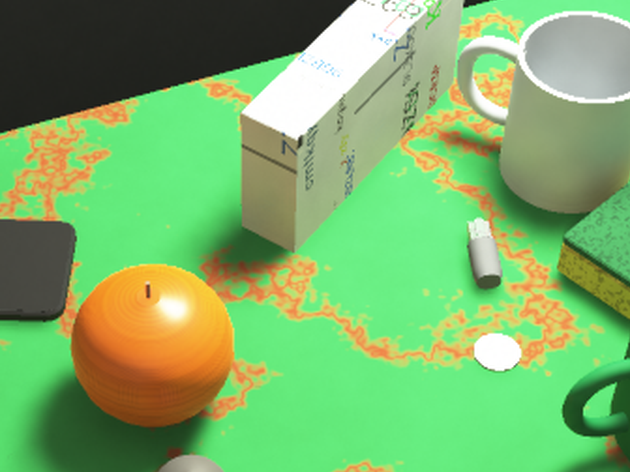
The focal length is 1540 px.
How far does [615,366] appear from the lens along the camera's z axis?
747mm

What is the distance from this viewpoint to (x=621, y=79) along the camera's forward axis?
916 mm

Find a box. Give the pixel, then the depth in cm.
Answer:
[349, 98], 85.2 cm

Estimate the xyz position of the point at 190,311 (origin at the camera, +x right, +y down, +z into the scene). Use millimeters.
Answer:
(-61, 37, 758)

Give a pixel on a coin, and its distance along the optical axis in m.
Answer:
(497, 353), 0.836 m

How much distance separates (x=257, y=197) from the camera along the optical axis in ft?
2.854

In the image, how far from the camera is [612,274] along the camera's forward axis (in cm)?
84.6

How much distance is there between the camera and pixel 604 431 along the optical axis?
0.780 meters

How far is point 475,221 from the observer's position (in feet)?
2.910

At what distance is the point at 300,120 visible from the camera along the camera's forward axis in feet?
2.713

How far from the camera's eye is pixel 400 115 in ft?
3.048
